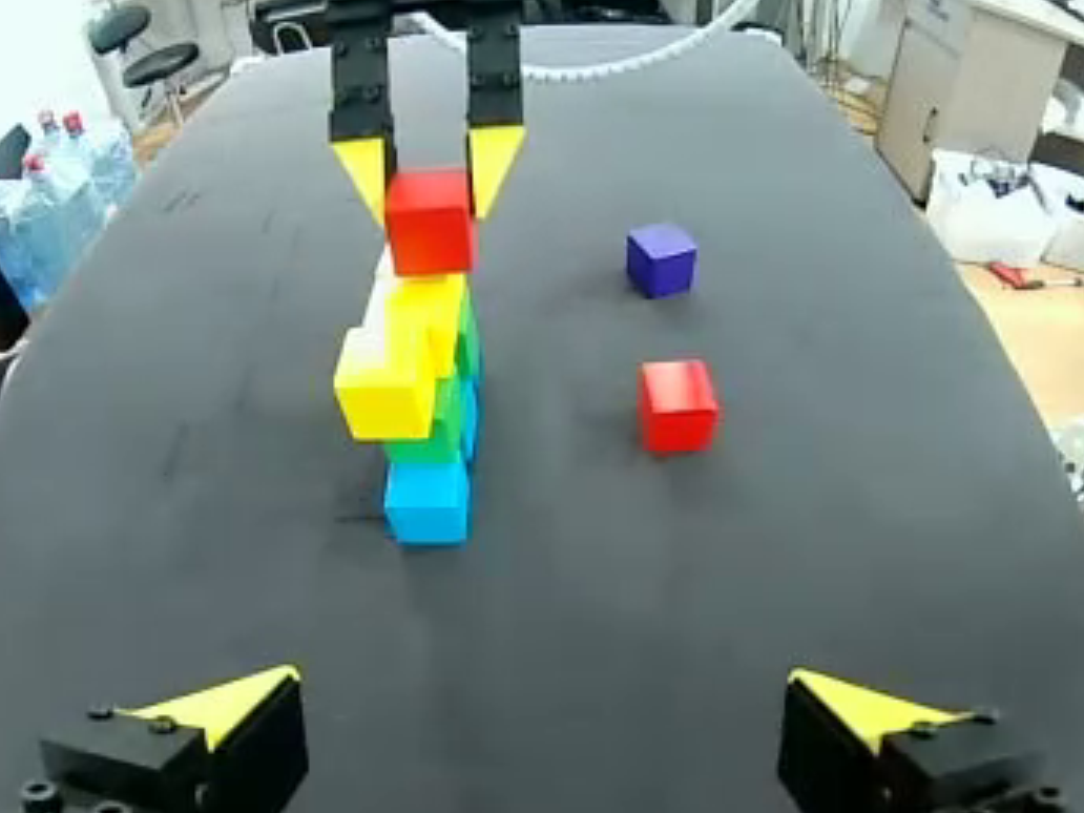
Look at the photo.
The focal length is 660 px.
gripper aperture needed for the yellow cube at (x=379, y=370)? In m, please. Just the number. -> 0.035
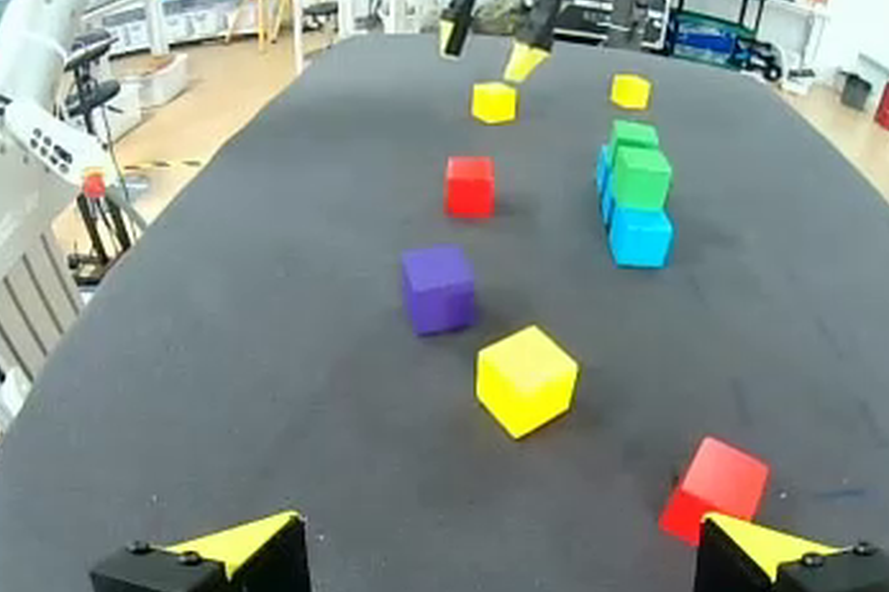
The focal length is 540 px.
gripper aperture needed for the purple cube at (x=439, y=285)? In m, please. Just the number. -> 0.032
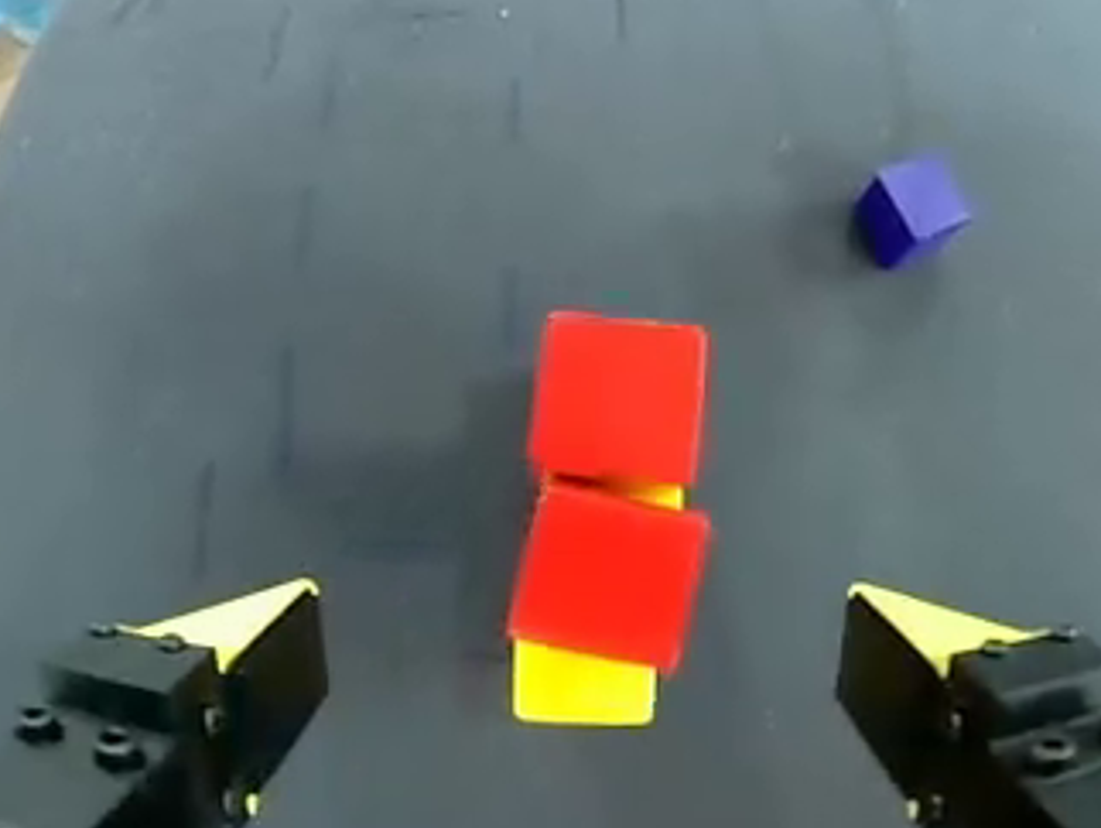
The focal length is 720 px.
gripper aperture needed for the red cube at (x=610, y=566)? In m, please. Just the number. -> 0.031
